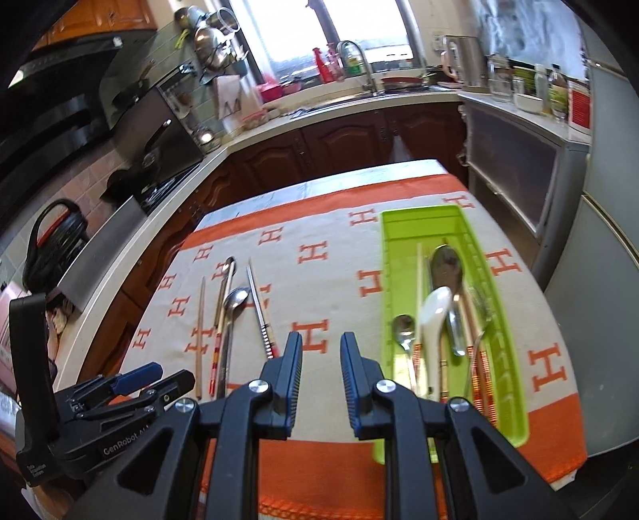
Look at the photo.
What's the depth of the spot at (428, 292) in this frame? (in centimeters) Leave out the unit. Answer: 26.1
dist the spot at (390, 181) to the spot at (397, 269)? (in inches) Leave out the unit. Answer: 9.9
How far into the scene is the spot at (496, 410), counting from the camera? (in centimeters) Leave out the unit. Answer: 14.8
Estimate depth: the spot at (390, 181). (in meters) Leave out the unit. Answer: 0.461
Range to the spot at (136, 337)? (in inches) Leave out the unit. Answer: 14.6
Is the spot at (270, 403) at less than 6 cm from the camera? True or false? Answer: False
